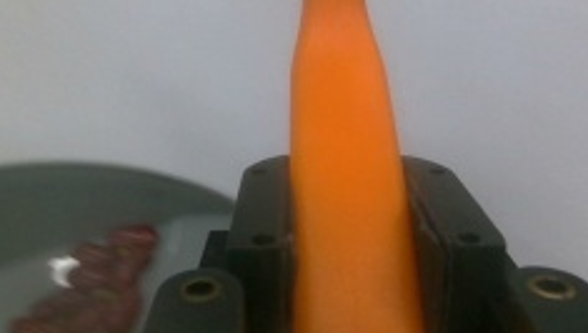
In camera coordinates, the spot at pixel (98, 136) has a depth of 8.8 inches.
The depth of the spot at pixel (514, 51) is 10.0 inches.
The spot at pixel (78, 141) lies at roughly 8.7 inches from the camera.
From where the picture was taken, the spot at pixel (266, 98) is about 9.3 inches away.
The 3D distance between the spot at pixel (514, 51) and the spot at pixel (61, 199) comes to 8.1 inches.
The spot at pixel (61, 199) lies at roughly 7.3 inches from the camera.
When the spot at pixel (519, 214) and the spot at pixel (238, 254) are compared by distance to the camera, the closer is the spot at pixel (238, 254).
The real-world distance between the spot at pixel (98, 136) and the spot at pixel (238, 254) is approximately 6.5 inches.
